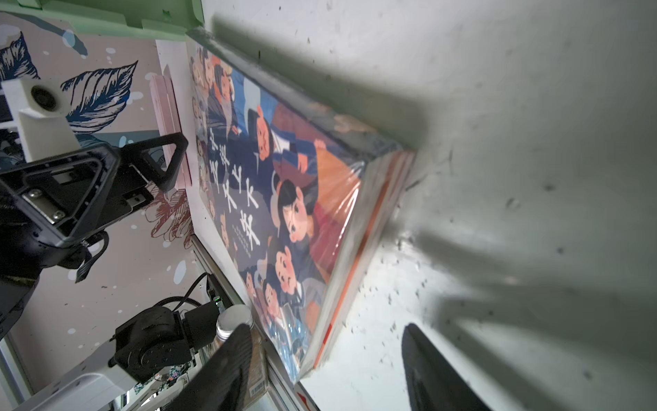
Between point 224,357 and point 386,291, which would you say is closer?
point 224,357

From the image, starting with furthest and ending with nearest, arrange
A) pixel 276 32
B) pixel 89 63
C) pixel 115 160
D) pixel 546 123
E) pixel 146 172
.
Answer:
pixel 89 63, pixel 146 172, pixel 115 160, pixel 276 32, pixel 546 123

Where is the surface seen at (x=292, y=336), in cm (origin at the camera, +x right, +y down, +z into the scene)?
(-2.3, 7.6, 14.6)

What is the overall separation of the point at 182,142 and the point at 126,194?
8.5 centimetres

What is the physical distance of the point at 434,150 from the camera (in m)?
0.083

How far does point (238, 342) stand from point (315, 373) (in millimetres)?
153

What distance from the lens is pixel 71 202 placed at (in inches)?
7.71

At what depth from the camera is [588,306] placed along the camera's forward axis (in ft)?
0.206

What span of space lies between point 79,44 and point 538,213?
754 mm

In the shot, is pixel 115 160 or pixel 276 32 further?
pixel 115 160

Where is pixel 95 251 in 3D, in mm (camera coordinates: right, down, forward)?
(-308, 57, 307)

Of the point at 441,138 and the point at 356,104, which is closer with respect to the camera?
the point at 441,138

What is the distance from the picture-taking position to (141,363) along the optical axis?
0.327 metres

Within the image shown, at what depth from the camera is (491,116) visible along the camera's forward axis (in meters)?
0.068

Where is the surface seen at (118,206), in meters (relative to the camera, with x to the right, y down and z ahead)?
(-0.224, 0.001, 0.246)

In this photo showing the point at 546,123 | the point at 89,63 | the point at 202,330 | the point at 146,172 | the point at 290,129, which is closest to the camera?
the point at 546,123

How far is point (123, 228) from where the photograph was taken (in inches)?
22.18

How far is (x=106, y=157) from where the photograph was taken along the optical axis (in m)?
0.188

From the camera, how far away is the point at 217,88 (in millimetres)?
168

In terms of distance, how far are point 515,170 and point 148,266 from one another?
0.774 metres

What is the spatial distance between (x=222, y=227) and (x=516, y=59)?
246mm

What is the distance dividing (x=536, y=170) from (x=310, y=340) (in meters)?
0.122

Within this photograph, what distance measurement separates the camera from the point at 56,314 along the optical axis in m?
0.520
